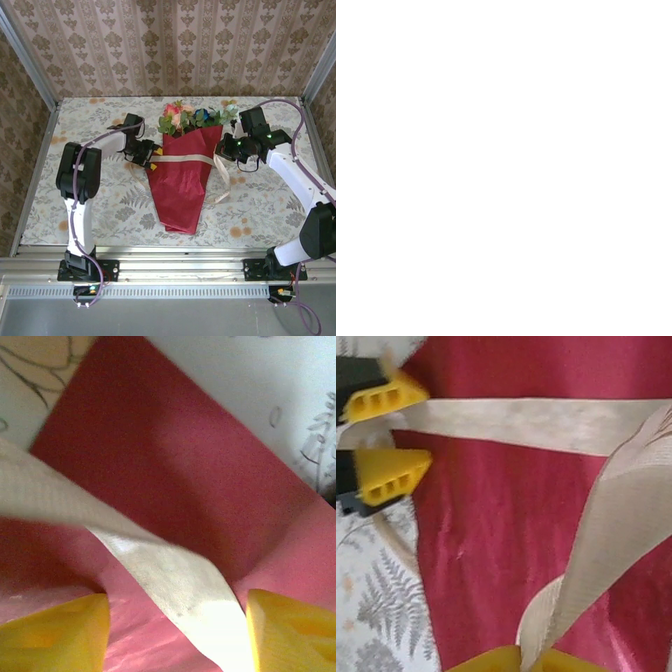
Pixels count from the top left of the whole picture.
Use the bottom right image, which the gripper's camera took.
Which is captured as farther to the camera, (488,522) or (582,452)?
(488,522)

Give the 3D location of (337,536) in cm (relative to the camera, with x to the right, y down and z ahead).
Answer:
(-16.7, 3.3, 46.4)

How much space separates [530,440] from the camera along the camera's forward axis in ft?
0.91

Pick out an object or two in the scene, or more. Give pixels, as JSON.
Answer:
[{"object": "ribbon", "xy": [653, 465]}]

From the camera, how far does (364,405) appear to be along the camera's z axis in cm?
29.3

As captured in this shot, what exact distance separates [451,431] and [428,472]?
1.79 inches

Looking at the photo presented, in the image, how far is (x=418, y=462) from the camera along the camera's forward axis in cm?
34.5

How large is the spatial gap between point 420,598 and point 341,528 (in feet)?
0.41

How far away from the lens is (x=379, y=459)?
343 mm

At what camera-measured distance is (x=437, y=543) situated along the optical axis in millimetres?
353

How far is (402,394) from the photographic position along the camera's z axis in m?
0.30

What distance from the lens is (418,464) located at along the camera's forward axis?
0.34 meters

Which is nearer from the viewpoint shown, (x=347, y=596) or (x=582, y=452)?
(x=582, y=452)

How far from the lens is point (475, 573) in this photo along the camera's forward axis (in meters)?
0.33

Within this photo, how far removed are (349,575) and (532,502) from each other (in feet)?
0.83

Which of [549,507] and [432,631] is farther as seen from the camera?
[432,631]

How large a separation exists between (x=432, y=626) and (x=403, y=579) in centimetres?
5.8

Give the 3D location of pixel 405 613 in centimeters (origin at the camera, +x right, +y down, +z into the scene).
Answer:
(-8.7, 9.7, 41.0)
